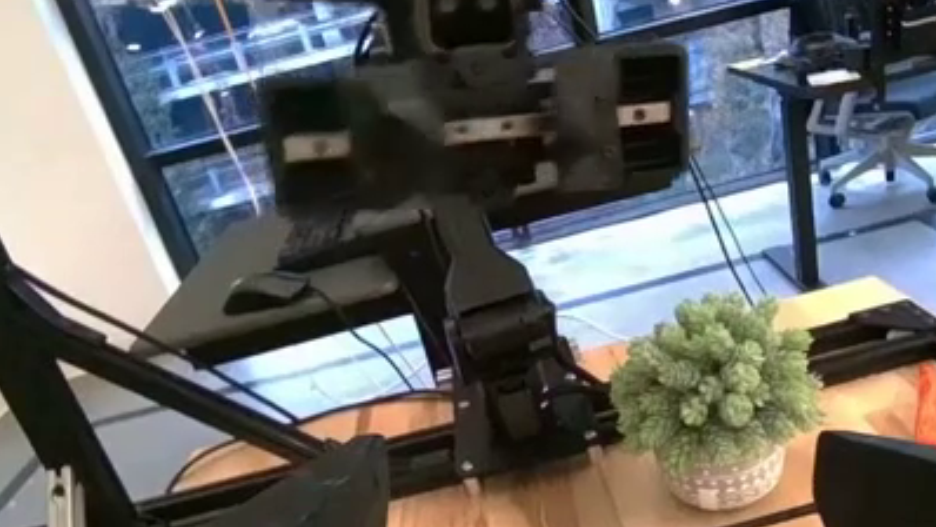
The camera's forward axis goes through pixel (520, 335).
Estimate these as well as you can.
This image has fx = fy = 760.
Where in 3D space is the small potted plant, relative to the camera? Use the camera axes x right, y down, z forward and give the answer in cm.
(11.6, 3.6, 48.9)

